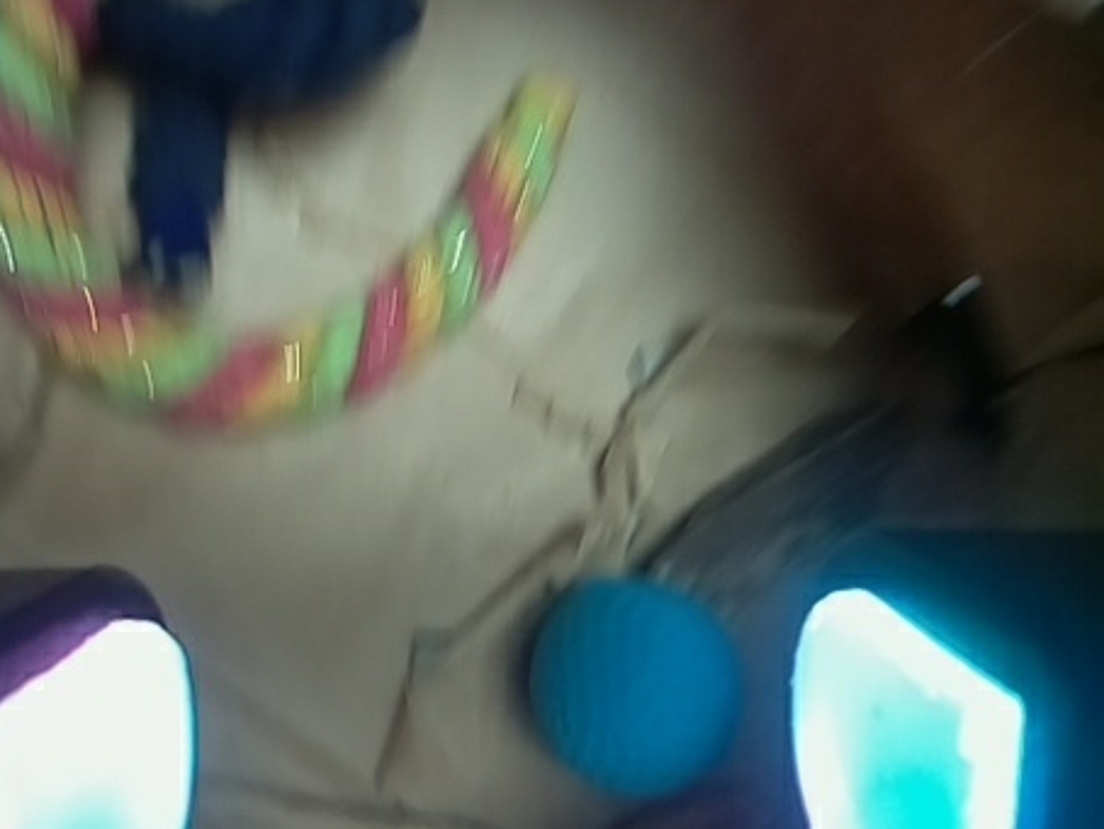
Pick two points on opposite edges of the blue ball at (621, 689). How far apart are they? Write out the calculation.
Actual size ≈ 4.0 cm
Opposite edges: (531, 689), (740, 689)
Size in pixels = 740 − 531 = 209 px
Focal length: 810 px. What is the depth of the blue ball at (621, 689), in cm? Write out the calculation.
Distance = focal length × actual size ÷ size in pixels = 810 × 4.0 ÷ 209 = 15.5 cm
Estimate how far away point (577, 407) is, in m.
0.18
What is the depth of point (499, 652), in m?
0.17
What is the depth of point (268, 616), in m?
0.16
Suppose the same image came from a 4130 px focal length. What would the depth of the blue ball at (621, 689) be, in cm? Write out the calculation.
Distance = focal length × actual size ÷ size in pixels = 4130 × 4.0 ÷ 209 = 79.0 cm
